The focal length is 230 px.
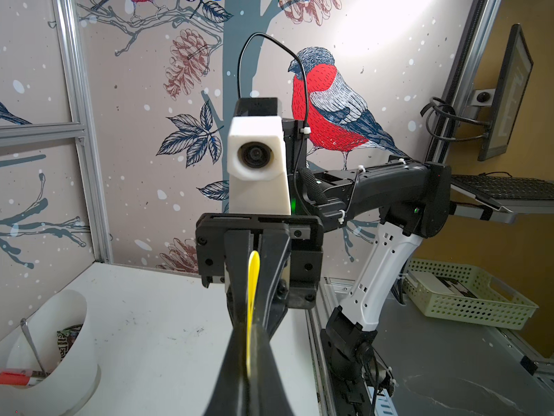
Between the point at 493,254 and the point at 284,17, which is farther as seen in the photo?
the point at 493,254

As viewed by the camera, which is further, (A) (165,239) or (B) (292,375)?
(A) (165,239)

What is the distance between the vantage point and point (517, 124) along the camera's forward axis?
0.735 metres

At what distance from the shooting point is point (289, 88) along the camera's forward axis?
641mm

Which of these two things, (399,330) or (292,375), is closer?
(292,375)

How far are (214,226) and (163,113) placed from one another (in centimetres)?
61.7

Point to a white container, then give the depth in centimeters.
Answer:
[58, 341], 39.5 centimeters

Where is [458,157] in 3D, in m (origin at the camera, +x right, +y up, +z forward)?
(0.516, 0.136, 0.726)

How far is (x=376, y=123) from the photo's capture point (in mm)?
682

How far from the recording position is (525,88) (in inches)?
27.98

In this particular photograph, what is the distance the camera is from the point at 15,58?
45.9 centimetres

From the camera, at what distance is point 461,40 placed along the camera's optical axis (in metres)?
0.614

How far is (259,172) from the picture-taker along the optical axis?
0.146 metres

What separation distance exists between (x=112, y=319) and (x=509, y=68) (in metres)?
0.990

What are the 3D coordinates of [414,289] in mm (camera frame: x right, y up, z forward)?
(426, -237, 785)

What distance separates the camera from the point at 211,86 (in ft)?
2.067

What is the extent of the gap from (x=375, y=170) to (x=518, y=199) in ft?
1.484

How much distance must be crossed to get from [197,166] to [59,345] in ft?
1.638
